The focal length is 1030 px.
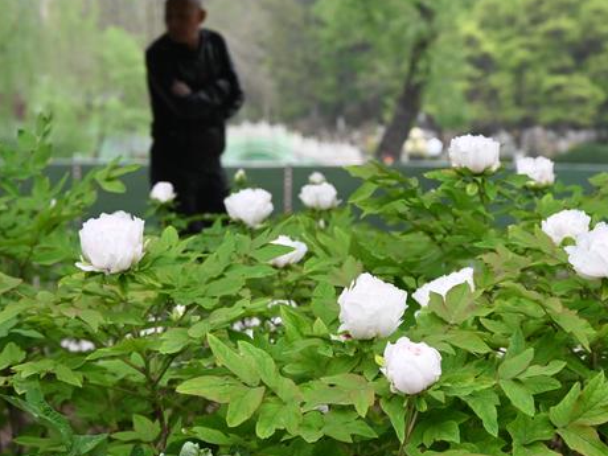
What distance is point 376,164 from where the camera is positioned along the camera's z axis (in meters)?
3.04

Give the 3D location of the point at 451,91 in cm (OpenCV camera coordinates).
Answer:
(620, -573, 4328)

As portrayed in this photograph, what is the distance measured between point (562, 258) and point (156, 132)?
503 centimetres

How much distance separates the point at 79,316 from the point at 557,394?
107 cm

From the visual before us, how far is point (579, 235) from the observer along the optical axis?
2234 millimetres

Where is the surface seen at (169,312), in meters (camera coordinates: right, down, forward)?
(-0.33, 0.21, 2.59)

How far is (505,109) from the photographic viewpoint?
5334 centimetres

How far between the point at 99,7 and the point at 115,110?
37.6 feet

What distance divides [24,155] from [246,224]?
902mm

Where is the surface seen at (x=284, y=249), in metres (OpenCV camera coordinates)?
(-0.05, 0.05, 2.49)

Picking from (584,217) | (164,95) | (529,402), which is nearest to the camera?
(529,402)

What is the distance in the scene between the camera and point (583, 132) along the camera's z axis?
62.9 meters

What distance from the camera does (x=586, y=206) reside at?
3142 millimetres

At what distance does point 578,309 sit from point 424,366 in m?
0.77

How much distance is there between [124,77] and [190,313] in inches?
2235

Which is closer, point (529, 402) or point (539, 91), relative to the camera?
point (529, 402)

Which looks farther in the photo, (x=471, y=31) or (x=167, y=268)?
(x=471, y=31)

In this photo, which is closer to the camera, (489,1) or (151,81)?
(151,81)

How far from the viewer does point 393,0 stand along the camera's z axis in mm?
36974

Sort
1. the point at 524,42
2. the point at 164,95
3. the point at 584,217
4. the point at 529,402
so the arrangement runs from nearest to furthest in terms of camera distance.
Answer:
the point at 529,402 → the point at 584,217 → the point at 164,95 → the point at 524,42

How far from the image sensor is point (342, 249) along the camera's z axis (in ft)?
9.28

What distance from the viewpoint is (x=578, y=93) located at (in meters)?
49.8

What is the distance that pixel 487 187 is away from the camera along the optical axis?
2851 millimetres
